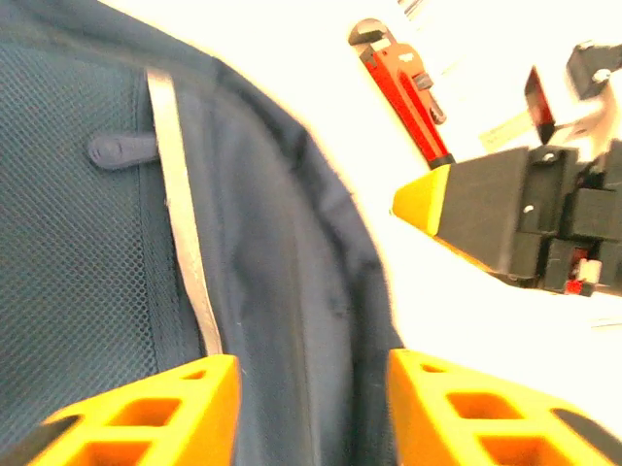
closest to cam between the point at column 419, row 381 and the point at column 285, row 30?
It looks like the point at column 419, row 381 is nearer.

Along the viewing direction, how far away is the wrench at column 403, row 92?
Approximately 38.8 cm.

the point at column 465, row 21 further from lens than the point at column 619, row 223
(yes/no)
yes

